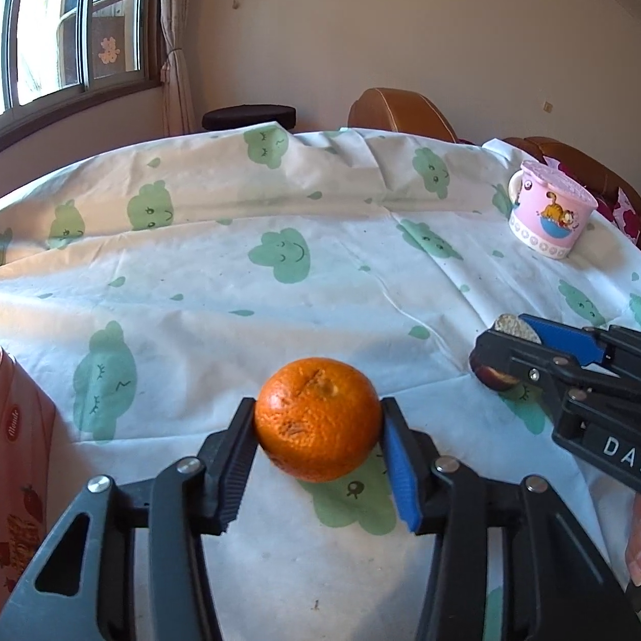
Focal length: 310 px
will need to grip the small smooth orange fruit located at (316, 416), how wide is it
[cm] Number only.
4.3
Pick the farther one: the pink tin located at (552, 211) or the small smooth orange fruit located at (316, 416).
pink tin
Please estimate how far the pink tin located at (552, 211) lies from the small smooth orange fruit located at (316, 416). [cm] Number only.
31.5
